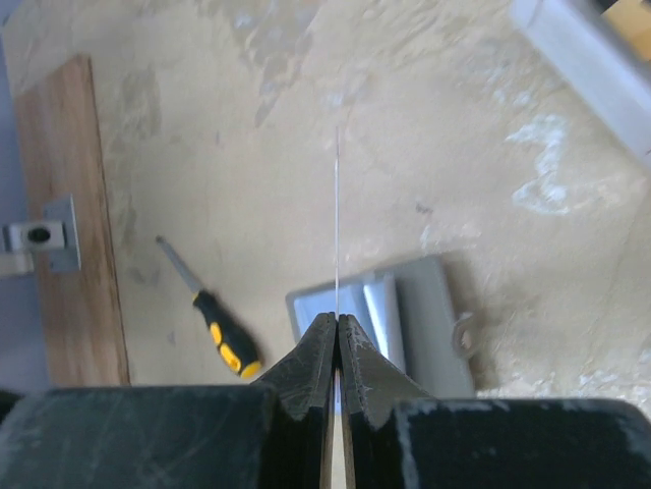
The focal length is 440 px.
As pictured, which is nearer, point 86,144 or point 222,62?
point 222,62

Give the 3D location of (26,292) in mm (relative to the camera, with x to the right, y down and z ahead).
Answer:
(-484, 79, 729)

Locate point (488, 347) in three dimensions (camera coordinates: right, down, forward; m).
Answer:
(0.108, 0.068, 0.287)

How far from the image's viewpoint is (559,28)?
0.701 feet

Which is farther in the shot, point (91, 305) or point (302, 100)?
point (91, 305)

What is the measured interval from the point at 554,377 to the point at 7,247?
24.86 inches

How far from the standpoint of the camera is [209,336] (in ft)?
1.533

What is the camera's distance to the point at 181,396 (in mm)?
34

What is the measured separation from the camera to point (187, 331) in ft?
1.603

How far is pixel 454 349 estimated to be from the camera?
27.0 cm

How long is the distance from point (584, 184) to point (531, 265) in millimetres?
56

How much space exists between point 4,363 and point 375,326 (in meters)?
0.678

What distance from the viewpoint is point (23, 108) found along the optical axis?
27.09 inches

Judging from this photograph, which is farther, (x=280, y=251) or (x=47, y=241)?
(x=47, y=241)

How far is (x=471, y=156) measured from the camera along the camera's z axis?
285 mm

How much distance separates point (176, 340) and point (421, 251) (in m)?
0.323

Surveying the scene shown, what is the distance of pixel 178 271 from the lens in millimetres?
490

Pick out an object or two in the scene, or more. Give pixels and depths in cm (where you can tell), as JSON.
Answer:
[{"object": "clear tray", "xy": [607, 76]}, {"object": "thin credit card", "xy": [338, 224], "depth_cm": 35.4}]
